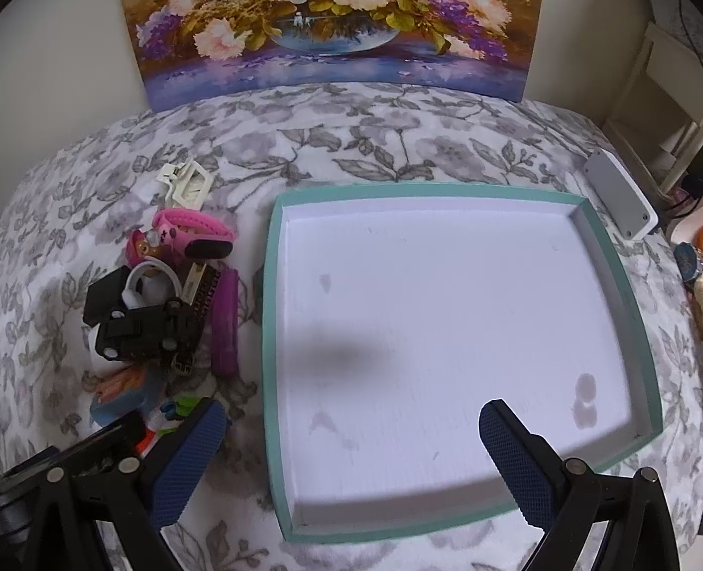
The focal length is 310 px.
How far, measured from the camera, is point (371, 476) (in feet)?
0.523

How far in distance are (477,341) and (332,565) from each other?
18.1cm

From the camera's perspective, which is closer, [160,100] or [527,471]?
[527,471]

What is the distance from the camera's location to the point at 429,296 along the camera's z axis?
214mm

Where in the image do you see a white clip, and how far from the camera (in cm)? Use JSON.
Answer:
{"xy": [183, 183], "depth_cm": 24.0}

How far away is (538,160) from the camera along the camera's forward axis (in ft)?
0.955

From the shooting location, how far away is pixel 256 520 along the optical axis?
146 millimetres

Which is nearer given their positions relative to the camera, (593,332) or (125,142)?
(593,332)

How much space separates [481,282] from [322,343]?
127 millimetres

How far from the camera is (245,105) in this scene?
1.159ft

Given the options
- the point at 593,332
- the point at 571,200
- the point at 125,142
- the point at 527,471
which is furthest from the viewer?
the point at 125,142

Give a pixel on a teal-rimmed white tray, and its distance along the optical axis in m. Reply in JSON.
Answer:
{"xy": [274, 357], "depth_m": 0.176}

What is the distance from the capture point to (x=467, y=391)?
18.2 centimetres

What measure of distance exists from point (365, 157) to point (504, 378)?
23.6 centimetres

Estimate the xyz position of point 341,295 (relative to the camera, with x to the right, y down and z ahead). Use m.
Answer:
(-0.007, 0.007, 0.215)

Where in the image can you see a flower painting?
(333, 24)

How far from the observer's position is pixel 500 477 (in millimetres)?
154

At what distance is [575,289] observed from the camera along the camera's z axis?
216mm

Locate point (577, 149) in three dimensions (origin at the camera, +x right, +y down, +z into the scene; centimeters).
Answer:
(32.5, -20.6, 32.2)

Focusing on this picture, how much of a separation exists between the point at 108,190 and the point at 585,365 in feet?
1.815
